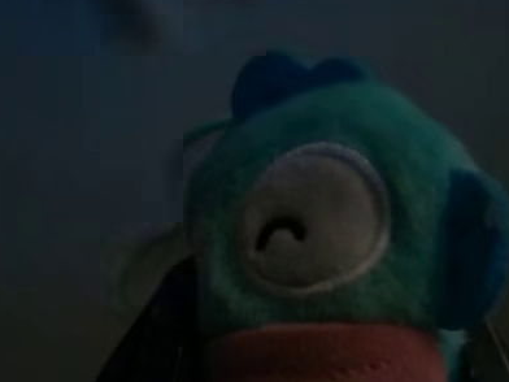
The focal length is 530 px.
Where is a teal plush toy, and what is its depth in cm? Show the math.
Pixel: (348, 230)
Opposite edges: (199, 283), (503, 283)
Size in the image = 503 - 199 = 304 px
Actual size: about 4.4 cm
Depth = focal length * actual size / size in the image = 530 * 4.4 / 304 = 7.7 cm
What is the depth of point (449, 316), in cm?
7.3
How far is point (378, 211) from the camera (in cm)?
7.4
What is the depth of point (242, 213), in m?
0.08
